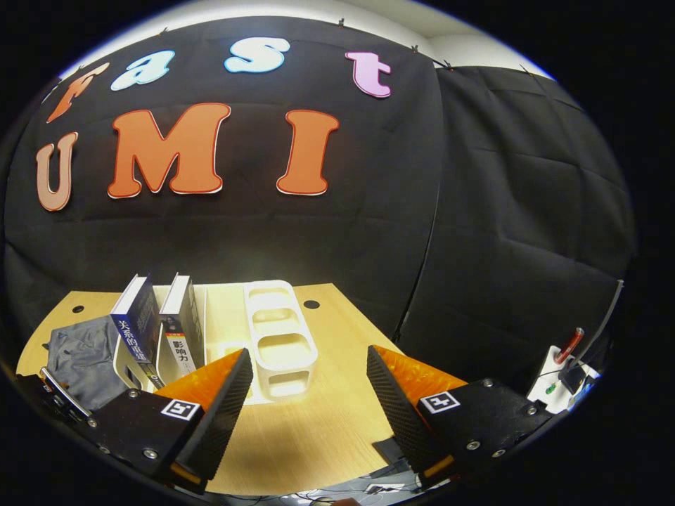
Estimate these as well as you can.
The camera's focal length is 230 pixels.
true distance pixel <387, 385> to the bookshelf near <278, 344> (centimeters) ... 33.3
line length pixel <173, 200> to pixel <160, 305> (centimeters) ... 35.9
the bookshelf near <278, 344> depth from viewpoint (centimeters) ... 37.8
